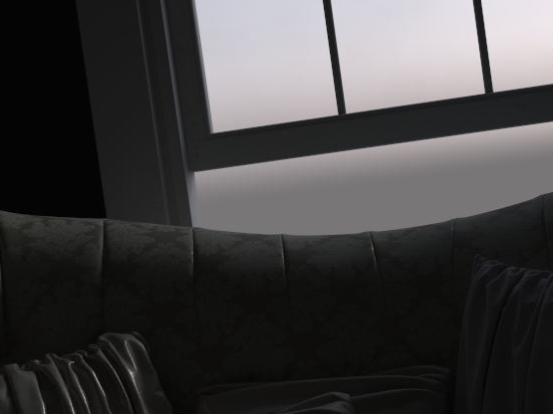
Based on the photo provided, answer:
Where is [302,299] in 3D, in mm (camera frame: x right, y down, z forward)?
(58, 204, 1958)

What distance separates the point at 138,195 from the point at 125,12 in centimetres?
52

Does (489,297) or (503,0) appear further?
(503,0)

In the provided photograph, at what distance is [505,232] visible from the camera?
6.35 feet

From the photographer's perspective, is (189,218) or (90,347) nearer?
(90,347)

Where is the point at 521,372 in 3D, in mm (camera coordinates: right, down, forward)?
(440, 299, 1557)

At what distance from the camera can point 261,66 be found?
2.61 meters

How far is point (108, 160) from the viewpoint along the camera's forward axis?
2.59m

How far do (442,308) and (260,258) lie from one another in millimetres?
435

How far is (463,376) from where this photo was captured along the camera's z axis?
174cm

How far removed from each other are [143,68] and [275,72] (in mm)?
376

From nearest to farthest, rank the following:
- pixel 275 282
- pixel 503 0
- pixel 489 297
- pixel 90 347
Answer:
pixel 489 297
pixel 90 347
pixel 275 282
pixel 503 0

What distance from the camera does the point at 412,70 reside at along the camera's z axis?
2.53m

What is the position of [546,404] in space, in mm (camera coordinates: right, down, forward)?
(472, 347, 1513)

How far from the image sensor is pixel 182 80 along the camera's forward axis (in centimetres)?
263

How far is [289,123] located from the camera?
8.46ft

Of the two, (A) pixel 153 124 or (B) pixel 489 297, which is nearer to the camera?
(B) pixel 489 297

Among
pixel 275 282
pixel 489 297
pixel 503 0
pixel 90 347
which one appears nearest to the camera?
pixel 489 297

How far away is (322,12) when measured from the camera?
2.57 meters

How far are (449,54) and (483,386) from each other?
117 cm

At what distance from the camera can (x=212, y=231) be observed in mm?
2168

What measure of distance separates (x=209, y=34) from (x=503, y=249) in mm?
1174

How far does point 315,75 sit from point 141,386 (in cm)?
113
